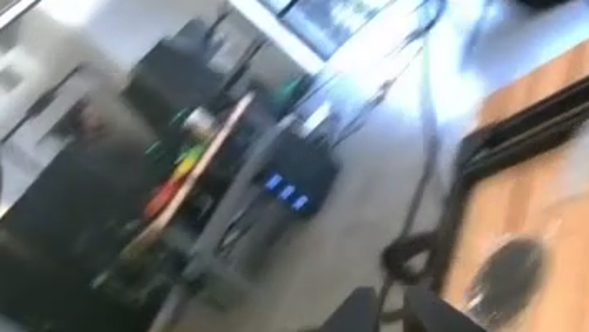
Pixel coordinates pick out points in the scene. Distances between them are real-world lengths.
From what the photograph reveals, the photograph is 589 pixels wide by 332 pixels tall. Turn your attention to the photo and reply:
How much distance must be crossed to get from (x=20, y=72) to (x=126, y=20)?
881 millimetres

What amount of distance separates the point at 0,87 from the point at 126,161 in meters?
0.974

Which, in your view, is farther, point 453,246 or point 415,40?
point 415,40

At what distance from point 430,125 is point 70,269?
2.520m

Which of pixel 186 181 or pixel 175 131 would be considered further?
pixel 175 131

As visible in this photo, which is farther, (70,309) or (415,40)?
(415,40)

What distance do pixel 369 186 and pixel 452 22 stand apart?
1.558 metres

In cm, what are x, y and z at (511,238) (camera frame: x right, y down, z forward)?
(22.5, 7.4, 53.4)

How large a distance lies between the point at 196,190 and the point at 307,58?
5.779 feet

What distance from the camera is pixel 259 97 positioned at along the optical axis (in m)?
4.332

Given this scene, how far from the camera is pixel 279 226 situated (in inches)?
165.11

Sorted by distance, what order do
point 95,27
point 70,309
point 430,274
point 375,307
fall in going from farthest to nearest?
point 95,27, point 70,309, point 430,274, point 375,307

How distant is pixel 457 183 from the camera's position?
66.6 centimetres

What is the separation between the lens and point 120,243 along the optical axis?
383.0cm

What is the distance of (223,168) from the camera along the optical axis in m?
3.932

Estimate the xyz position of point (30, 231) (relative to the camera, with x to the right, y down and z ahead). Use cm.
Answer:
(-172.8, 44.0, 368.4)

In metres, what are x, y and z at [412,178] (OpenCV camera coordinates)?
(0.640, 0.068, 2.880)

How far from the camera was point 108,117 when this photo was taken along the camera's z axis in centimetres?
414.3

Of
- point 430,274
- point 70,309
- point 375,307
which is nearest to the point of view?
point 375,307

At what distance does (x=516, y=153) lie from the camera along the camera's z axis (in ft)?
1.999

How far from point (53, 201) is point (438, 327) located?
4070 millimetres

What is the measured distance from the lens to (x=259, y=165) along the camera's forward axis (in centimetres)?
375.4

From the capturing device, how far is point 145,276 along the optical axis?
3.799 meters
